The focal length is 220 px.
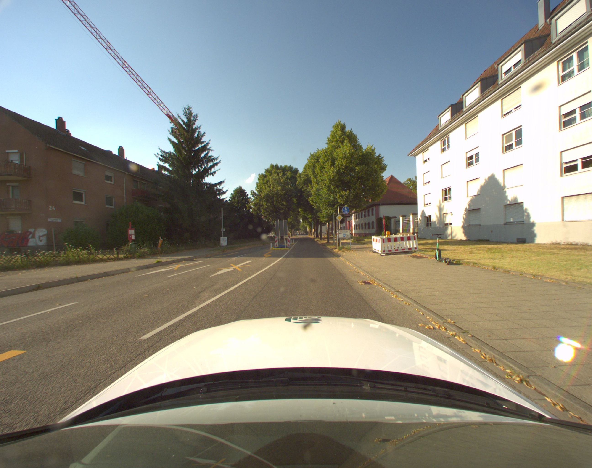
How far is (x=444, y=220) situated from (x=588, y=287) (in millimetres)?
21894

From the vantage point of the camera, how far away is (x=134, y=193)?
2798 cm

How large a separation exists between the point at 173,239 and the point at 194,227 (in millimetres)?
2753

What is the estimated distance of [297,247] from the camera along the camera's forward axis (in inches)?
941

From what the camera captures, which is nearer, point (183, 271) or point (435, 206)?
point (183, 271)

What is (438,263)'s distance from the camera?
370 inches

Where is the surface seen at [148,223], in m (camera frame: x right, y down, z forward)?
(-16.01, -0.99, 23.44)

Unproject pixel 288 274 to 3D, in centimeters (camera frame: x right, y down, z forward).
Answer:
(-46, 158, 852)

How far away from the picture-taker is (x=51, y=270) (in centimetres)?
1006

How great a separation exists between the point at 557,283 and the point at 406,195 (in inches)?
1830

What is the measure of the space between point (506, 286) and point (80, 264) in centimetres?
1843

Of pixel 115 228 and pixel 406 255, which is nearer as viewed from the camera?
pixel 406 255

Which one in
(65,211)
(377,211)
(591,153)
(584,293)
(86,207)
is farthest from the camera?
(377,211)

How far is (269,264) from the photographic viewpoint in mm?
11390

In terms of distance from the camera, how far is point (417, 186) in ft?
98.0

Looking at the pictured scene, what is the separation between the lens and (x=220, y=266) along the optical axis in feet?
34.2

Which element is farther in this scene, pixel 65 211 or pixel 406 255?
pixel 65 211

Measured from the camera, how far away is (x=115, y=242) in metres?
22.0

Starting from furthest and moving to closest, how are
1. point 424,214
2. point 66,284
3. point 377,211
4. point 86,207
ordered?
point 377,211 > point 424,214 > point 86,207 > point 66,284

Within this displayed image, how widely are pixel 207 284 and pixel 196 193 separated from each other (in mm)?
25133

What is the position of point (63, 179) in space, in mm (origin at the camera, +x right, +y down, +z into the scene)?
(-21478, -4783, 20067)

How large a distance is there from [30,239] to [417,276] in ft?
95.5

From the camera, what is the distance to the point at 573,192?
12714 millimetres
